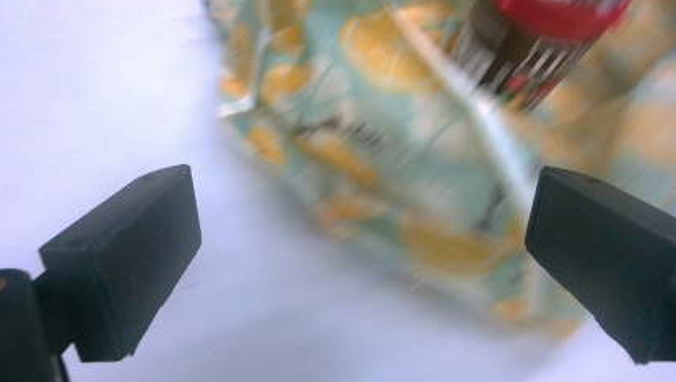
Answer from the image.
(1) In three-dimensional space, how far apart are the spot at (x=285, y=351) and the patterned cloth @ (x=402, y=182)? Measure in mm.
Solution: 85mm
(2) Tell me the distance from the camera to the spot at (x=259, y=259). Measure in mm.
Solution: 164mm
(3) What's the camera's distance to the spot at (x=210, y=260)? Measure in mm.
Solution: 162mm
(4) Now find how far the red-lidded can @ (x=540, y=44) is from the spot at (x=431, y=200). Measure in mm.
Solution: 106mm
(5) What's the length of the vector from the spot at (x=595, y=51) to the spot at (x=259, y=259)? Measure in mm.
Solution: 243mm
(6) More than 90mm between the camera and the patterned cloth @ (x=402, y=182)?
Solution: yes
